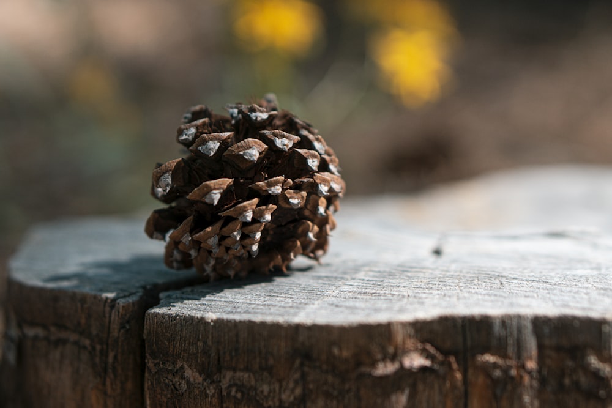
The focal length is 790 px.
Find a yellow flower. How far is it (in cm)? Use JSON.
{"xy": [411, 65], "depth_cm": 47.0}
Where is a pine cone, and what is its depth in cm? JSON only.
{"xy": [246, 192], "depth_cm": 24.6}
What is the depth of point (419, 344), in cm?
21.8
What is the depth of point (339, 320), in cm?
21.8
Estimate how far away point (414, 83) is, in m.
0.468
